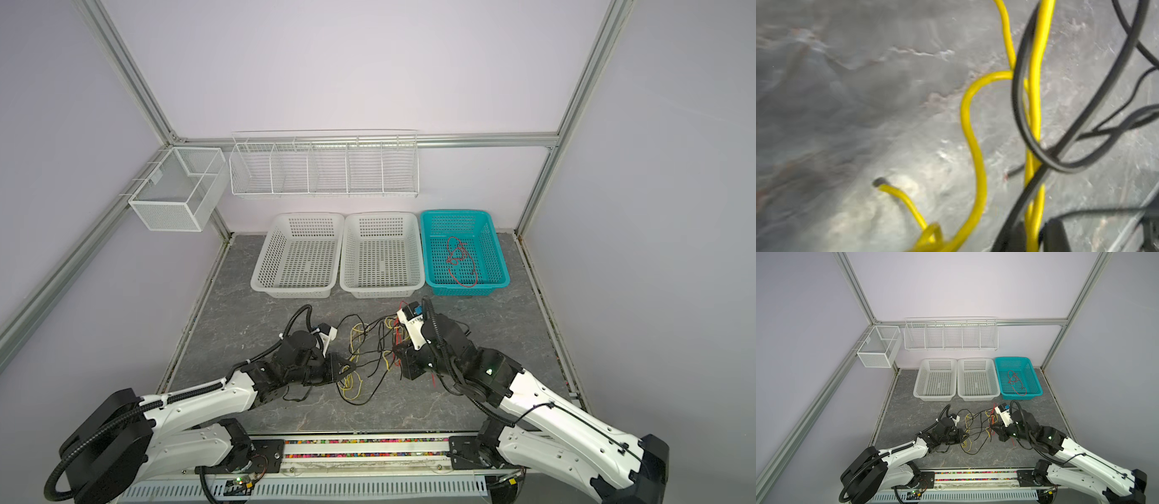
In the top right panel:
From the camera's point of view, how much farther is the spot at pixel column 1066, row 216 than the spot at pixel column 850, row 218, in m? About 0.066 meters further away.
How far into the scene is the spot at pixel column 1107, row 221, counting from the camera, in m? It's roughly 0.263 meters from the lens.
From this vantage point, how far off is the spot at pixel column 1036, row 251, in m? Looks like 0.080 meters.
